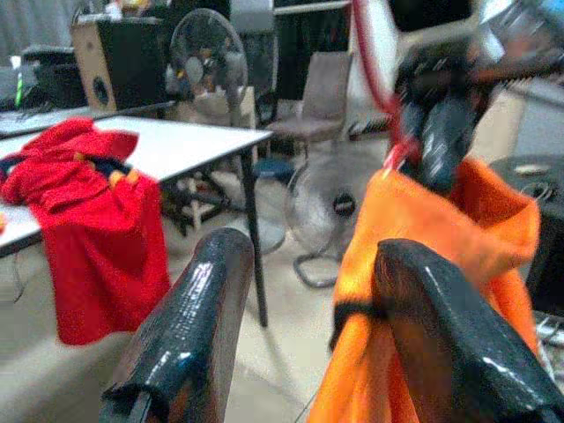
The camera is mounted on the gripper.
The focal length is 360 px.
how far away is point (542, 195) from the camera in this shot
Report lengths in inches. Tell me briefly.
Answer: Point (542, 195) lies at roughly 46.2 in from the camera.
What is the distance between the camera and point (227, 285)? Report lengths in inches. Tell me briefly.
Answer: The camera sees point (227, 285) at a depth of 2.9 in.
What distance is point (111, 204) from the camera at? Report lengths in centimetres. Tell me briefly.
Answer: Point (111, 204) is at a depth of 62.2 cm.
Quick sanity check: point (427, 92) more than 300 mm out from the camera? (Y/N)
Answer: N
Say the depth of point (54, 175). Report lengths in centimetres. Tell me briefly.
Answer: In this image, the depth of point (54, 175) is roughly 60.1 cm.
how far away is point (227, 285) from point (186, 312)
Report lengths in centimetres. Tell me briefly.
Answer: The estimated distance from point (227, 285) to point (186, 312) is 1.3 cm.
